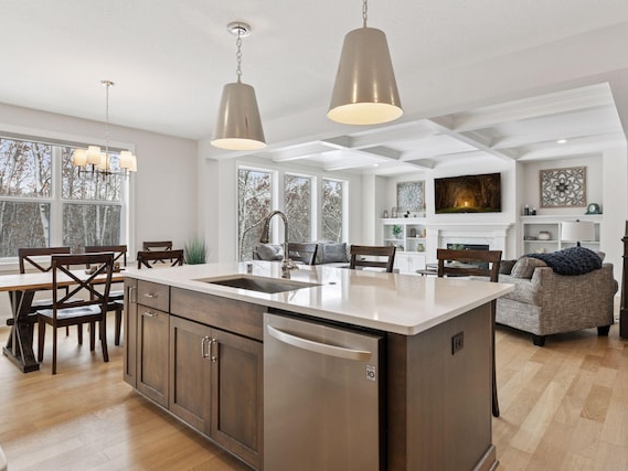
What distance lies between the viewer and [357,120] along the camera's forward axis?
200 cm

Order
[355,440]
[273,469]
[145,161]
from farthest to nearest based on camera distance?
1. [145,161]
2. [273,469]
3. [355,440]

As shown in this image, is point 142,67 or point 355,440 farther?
point 142,67

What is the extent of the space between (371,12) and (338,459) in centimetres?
256

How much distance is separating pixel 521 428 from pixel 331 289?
1.46 metres

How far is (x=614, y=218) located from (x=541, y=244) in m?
1.26

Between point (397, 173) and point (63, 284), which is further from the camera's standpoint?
point (397, 173)

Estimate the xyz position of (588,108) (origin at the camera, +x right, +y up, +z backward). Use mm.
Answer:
(2932, 1356, -4289)

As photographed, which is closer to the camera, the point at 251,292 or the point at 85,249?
the point at 251,292

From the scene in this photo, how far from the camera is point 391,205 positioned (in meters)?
9.63

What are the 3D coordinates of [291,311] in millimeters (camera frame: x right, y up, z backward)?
(-91, -310, -1612)

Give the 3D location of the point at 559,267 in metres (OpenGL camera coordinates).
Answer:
(2.34, -0.31, -3.84)

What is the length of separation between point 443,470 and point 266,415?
72 centimetres

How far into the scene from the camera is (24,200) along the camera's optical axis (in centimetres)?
454

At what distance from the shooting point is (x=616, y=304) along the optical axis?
5710 mm

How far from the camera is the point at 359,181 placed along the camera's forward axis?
9.29 m

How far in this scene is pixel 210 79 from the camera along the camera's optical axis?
3693mm

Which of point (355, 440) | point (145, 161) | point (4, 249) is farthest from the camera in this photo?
point (145, 161)

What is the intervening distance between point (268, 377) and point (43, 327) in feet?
8.50

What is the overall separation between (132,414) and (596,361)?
3.65 metres

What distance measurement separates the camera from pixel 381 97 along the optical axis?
165cm

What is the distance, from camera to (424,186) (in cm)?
919

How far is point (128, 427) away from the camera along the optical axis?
89.4 inches
